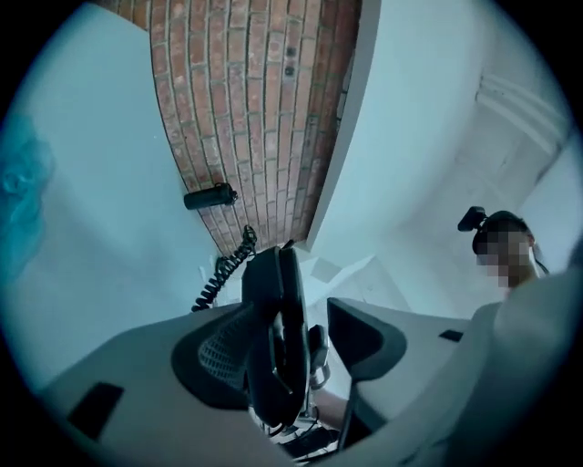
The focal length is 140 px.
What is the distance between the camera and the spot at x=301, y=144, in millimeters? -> Depth: 546 mm.
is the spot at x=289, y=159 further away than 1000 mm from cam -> No
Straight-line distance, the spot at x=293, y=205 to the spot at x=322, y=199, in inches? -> That's roughly 6.8 in.
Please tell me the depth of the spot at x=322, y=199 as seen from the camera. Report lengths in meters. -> Roughly 0.771 m.
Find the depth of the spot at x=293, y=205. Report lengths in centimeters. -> 82.6 cm or so.
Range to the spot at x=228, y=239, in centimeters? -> Approximately 84.2 cm.
